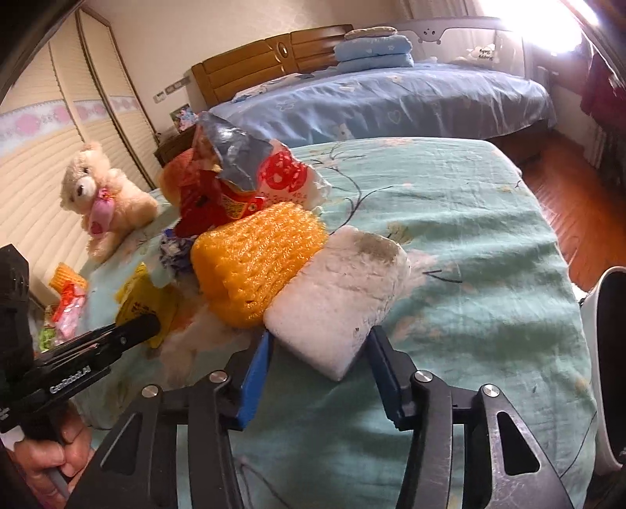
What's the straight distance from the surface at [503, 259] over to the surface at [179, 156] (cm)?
38.7

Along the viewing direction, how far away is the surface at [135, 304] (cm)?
14.2

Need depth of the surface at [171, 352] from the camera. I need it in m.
0.154

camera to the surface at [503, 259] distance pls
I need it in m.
0.125

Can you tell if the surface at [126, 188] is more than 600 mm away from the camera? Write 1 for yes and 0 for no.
0

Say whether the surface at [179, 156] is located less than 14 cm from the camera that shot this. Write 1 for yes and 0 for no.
0

